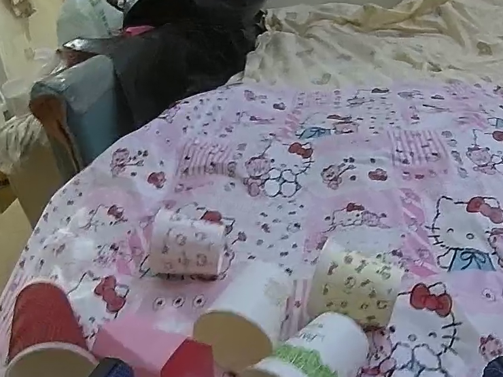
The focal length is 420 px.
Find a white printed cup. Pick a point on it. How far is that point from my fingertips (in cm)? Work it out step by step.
Where the fingertips would meet: at (313, 356), depth ≈ 12.9 cm
White printed cup: at (187, 240), depth ≈ 40.1 cm
Ahead = object depth - fingertip depth = 40.1 - 12.9 = 27.2 cm
Right of the fingertips ≈ -12.1 cm
Down from the fingertips ≈ -3.7 cm
Total distance = sqrt(ahead^2 + right^2 + down^2) = sqrt(27.2^2 + (-12.1)^2 + (-3.7)^2) = 30.0 cm
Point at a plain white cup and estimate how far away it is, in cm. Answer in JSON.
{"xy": [245, 320], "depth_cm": 29.9}
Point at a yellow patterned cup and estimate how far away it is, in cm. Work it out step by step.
Pixel: (357, 281)
Edge pixels: (313, 275), (397, 298)
Size in the image = sqrt((397 - 313)^2 + (298 - 275)^2) = 87 px
Real size ≈ 7.0 cm
Distance from the camera = focal length * real size / size in the image = 420 * 7.0 / 87 = 33.8 cm
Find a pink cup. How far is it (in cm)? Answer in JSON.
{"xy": [160, 367], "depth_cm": 27.0}
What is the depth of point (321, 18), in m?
1.405
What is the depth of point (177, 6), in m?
1.045
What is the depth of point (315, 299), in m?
0.342
